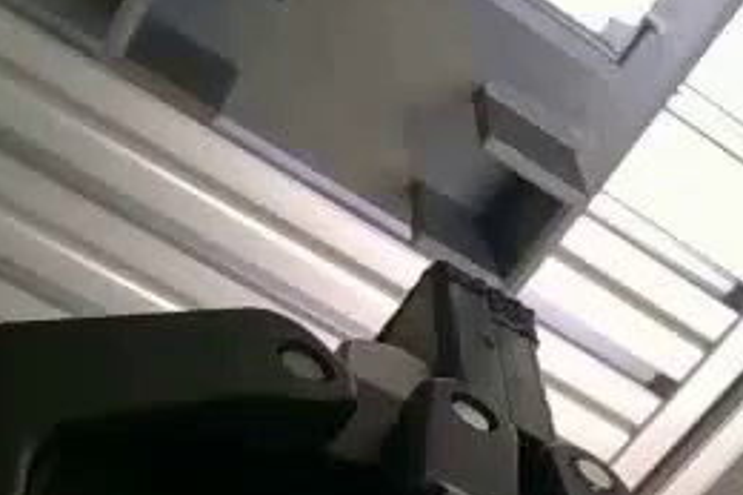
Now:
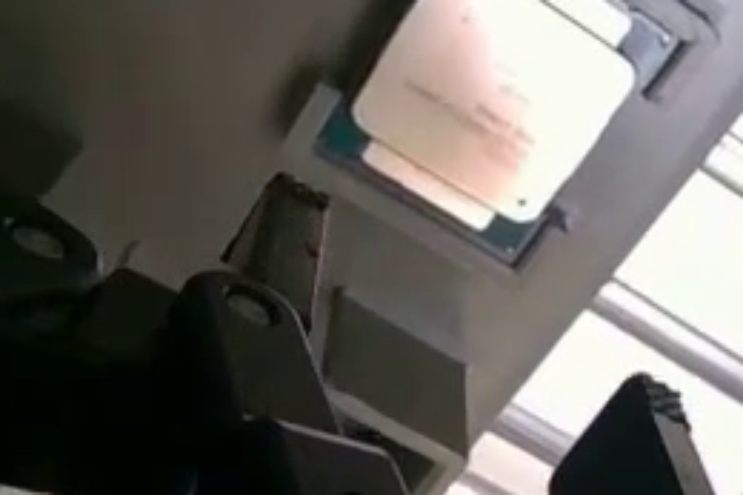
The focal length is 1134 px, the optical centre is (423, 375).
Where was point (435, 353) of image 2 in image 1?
[553, 140]
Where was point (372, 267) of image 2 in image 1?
[507, 69]
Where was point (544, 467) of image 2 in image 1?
[624, 248]
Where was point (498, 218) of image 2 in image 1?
[610, 22]
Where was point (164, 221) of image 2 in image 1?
[352, 30]
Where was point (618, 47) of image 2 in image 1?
out of view
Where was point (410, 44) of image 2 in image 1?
out of view
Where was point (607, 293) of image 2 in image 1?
[680, 95]
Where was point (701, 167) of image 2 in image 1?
out of view
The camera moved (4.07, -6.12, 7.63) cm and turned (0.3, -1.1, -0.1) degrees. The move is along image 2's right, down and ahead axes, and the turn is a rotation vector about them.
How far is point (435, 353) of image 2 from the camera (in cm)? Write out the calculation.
In image 1: (553, 140)
Lens distortion: small
Without the rotation = (553, 140) rotated by (-0.3, 1.1, 0.1) degrees = (575, 146)
Parallax in y = 146 - 353 = -207 px
Pixels from centre = 146 - 375 = -229 px
Depth = (focal length * move down - pixels from centre * move ahead) / parallax = (1134 * (-6.12) - (-229) * 7.63) / (-207) = (-6940.08 - (-1747.27)) / (-207) = -5192.81 / (-207) = 25.1 cm
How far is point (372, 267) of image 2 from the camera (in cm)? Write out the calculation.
In image 1: (507, 69)
Lens distortion: small
Without the rotation = (507, 69) rotated by (-0.3, 1.1, 0.1) degrees = (529, 75)
Parallax in y = 75 - 267 = -192 px
Pixels from centre = 75 - 375 = -300 px
Depth = (focal length * move down - pixels from centre * move ahead) / parallax = (1134 * (-6.12) - (-300) * 7.63) / (-192) = (-6940.08 - (-2289)) / (-192) = -4651.08 / (-192) = 24.2 cm
